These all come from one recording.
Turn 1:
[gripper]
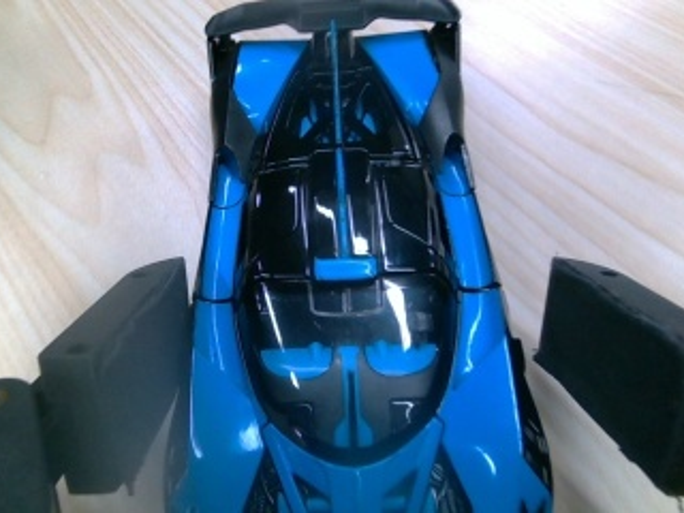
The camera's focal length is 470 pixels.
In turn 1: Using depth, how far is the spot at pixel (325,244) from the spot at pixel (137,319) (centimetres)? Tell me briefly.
3.4 cm
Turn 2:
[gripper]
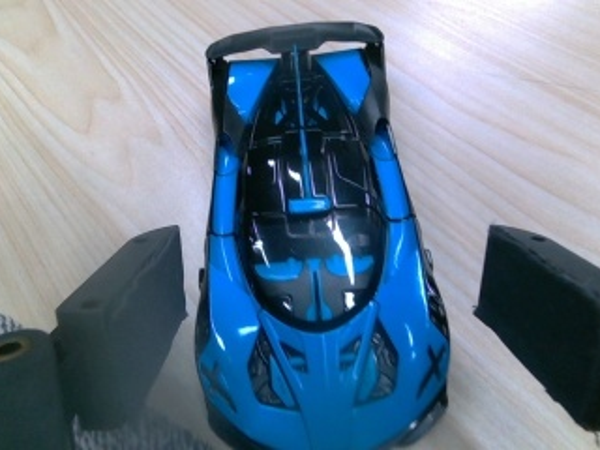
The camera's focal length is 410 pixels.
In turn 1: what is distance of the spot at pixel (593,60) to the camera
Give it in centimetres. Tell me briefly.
It's 16.3 cm away.
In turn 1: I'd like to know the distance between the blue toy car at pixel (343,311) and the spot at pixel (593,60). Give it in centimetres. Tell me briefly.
14.2 cm
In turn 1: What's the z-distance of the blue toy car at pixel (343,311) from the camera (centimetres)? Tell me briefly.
Estimated at 8.2 cm.
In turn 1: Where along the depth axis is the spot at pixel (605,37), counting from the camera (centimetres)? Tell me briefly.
Its depth is about 16.9 cm.
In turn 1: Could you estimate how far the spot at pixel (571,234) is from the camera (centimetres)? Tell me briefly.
Roughly 13.0 cm.
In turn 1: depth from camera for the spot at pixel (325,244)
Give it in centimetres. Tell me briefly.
I'd say 8.5 cm.
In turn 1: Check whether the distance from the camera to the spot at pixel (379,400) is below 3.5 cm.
No
